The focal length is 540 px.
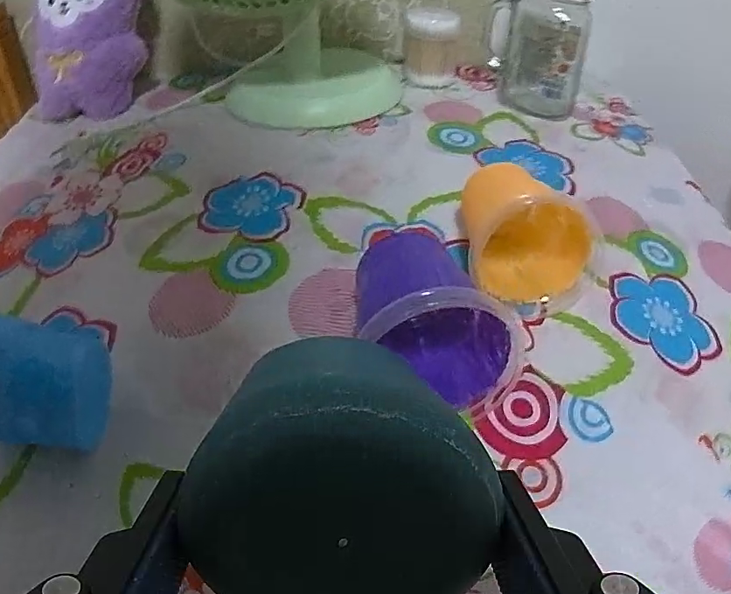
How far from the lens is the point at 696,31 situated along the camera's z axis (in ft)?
1.765

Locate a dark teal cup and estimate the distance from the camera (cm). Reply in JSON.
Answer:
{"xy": [337, 489], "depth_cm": 8.5}

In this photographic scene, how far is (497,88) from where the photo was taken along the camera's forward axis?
540 mm

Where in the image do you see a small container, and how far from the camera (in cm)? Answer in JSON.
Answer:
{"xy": [433, 47], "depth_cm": 50.3}

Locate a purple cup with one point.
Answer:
[424, 314]

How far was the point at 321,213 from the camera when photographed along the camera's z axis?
0.369 m

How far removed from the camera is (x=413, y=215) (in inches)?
14.51

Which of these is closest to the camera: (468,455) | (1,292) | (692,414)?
(468,455)

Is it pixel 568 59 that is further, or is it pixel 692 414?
pixel 568 59

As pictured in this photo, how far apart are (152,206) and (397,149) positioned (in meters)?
0.201

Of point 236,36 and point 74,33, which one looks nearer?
point 74,33

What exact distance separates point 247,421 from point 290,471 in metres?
0.012

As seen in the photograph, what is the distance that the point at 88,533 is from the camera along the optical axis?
0.670 ft

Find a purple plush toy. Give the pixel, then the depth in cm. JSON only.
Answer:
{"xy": [83, 25], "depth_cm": 43.9}

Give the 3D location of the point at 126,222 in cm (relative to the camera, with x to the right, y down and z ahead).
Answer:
(-17.5, -5.7, 36.7)

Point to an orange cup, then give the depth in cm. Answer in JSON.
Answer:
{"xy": [525, 240], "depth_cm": 31.9}

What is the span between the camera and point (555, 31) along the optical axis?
42.8cm

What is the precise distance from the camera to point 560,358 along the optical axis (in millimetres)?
280

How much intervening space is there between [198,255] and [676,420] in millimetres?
304

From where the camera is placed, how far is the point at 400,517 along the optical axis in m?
0.086

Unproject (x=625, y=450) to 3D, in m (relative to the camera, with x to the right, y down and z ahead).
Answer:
(0.131, 0.074, 0.239)

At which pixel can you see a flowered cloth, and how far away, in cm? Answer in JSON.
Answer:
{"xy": [695, 445], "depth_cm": 23.9}

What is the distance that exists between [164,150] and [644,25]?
57.2cm
